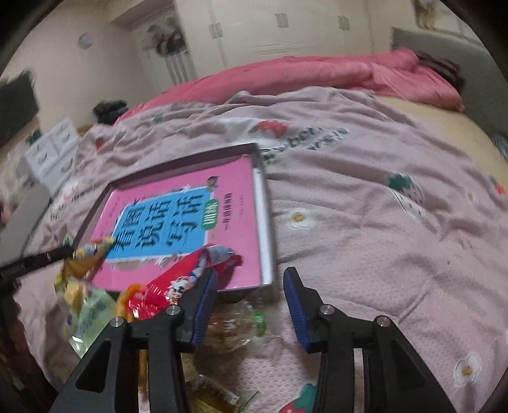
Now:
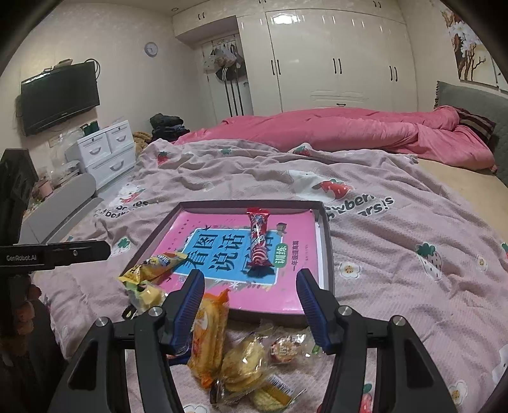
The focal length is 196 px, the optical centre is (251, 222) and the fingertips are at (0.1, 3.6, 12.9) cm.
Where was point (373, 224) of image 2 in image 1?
[324, 158]
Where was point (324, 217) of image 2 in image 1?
[260, 159]
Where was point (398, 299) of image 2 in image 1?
[373, 249]
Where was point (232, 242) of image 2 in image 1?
[159, 210]
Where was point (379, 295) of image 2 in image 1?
[344, 246]
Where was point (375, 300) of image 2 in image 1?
[339, 254]
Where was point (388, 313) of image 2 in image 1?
[361, 273]
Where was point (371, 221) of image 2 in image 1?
[322, 155]
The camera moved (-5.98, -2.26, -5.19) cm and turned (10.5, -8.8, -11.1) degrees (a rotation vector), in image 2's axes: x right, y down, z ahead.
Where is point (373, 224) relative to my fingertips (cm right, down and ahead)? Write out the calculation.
Same point in image 1: (324, 158)
Lens distortion: too large to triangulate
Depth by eye ~ 28.2 cm
Right of the camera ~ 20.4 cm
Down from the camera ~ 0.4 cm
From the fingertips = (right, down, depth) - fingertips = (20.4, 0.4, 28.2) - (0.1, 3.6, 12.9) = (20.3, -3.2, 15.3) cm
If I closed now, would that point be between the fingertips? no
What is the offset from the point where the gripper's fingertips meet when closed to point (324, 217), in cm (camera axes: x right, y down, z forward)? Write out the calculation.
Same point in image 1: (260, 159)
Lens distortion: too large to triangulate
Depth by eye ~ 31.7 cm
Right of the camera ~ 12.4 cm
Down from the camera ~ -0.8 cm
From the fingertips = (right, down, depth) - fingertips = (12.4, -0.8, 31.7) - (0.1, 3.6, 12.9) = (12.3, -4.4, 18.8) cm
If I closed now, would that point be between the fingertips? no
